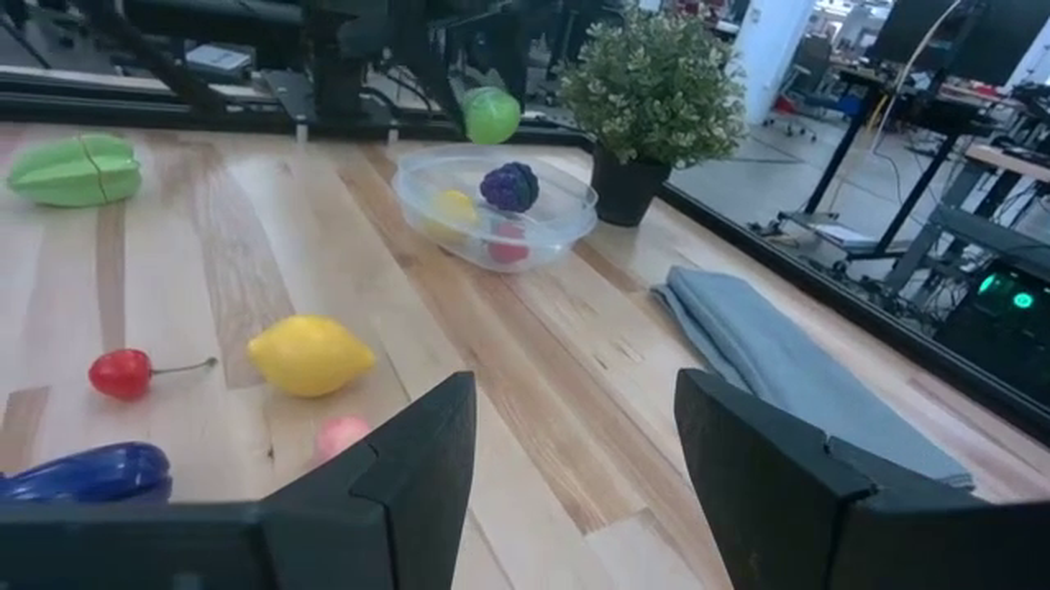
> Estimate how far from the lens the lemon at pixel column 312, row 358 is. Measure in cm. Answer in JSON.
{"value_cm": 26.7}
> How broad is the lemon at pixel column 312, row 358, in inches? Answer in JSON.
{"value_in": 1.8}
